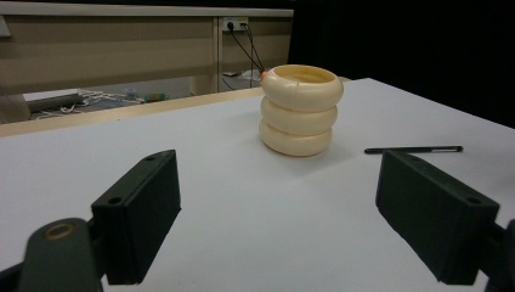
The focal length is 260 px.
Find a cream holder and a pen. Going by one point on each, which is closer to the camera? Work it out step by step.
Cream holder: pixel (303, 88), depth ≈ 29.3 cm
Pen: pixel (424, 149), depth ≈ 37.5 cm
Compare the depths: 29.3 < 37.5
Closer to the camera: cream holder
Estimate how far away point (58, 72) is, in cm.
132.5
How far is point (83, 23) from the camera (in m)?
1.272
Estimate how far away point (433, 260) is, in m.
0.075
